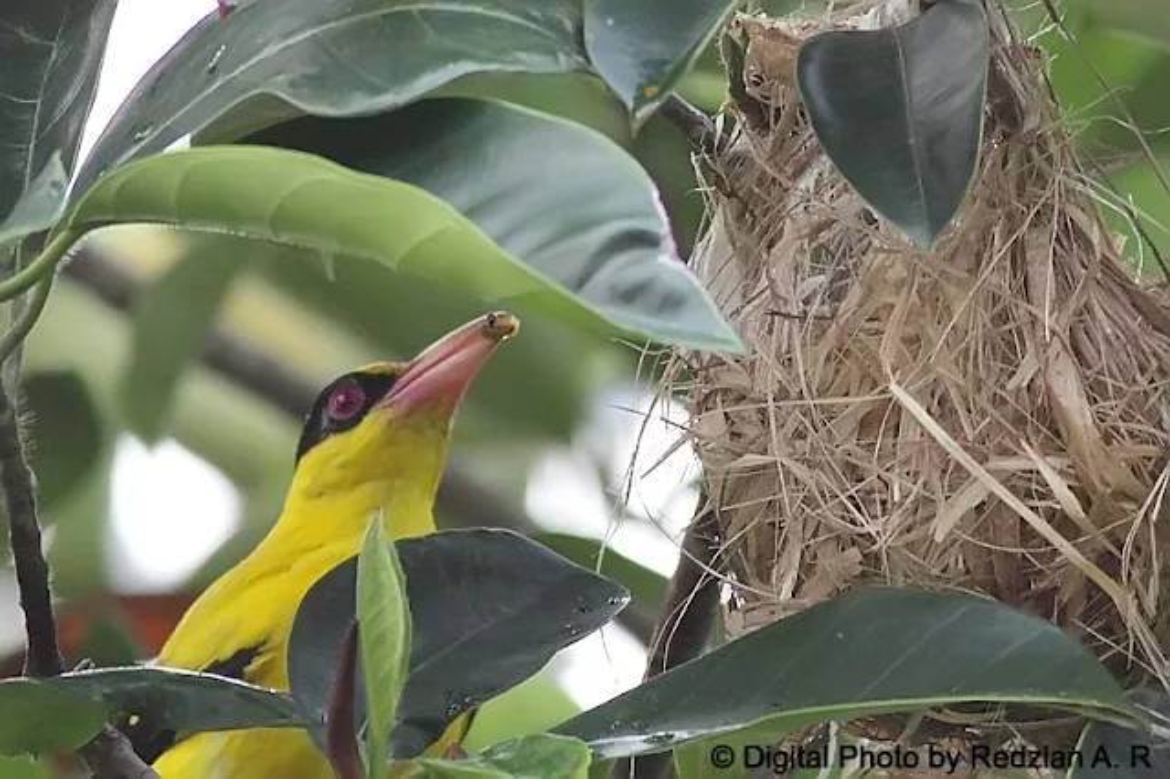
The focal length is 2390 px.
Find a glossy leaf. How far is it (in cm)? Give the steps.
Pixel: (401, 236)
Edge pixels: (116, 170), (730, 330)
Size in pixels = sqrt((730 - 116)**2 + (330 - 170)**2) = 635 px
Actual size ~ 12.0 cm
Depth = focal length * actual size / size in pixels = 2390 * 12.0 / 635 = 45.2 cm
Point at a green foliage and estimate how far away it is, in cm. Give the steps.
Pixel: (856, 670)
Edge pixels: (554, 730), (1081, 648)
Size in pixels = sqrt((1081 - 554)**2 + (730 - 648)**2) = 533 px
Actual size ~ 12.0 cm
Depth = focal length * actual size / size in pixels = 2390 * 12.0 / 533 = 53.8 cm
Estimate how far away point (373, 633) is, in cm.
48.8
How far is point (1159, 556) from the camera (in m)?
0.57
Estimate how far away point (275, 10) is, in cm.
50.3
